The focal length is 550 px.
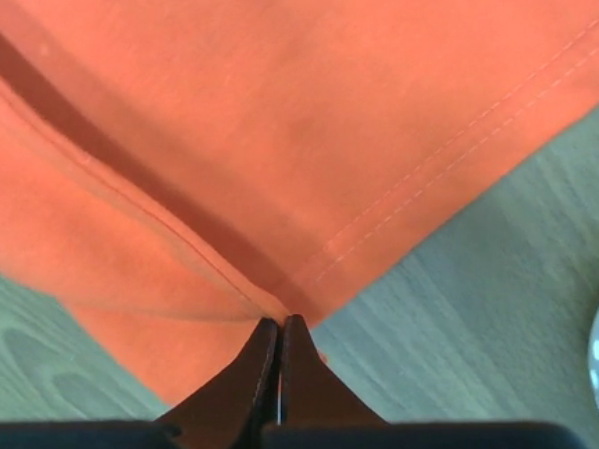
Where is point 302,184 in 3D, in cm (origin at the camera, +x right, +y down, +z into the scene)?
(0.1, -1.2, 16.4)

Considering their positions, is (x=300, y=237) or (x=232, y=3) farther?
(x=300, y=237)

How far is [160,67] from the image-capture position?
0.153 metres

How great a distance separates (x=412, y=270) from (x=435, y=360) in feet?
0.122

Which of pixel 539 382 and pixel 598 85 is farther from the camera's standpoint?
pixel 539 382

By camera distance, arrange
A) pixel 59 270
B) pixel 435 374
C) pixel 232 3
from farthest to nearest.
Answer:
pixel 435 374, pixel 59 270, pixel 232 3

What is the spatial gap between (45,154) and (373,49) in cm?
9.7

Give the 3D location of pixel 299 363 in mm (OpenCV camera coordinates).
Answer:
(0, 27, 106)

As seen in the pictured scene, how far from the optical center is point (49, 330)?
187 millimetres

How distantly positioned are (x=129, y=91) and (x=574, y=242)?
0.142m

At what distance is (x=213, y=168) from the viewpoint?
6.39 inches

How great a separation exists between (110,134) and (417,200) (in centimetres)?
9.2

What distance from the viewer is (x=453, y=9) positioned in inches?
5.80

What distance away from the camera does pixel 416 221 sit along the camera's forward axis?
167 mm

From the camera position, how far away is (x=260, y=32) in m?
0.150

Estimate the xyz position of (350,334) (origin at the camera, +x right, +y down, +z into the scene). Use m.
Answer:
(0.018, 0.038, 0.186)

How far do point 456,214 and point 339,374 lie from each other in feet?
0.229

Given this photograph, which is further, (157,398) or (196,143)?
(157,398)

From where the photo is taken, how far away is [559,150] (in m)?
0.162

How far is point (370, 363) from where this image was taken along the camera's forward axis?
0.191 m

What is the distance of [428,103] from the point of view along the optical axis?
15.6cm

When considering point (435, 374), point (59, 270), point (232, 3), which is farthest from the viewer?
point (435, 374)

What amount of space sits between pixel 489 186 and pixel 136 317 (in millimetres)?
120
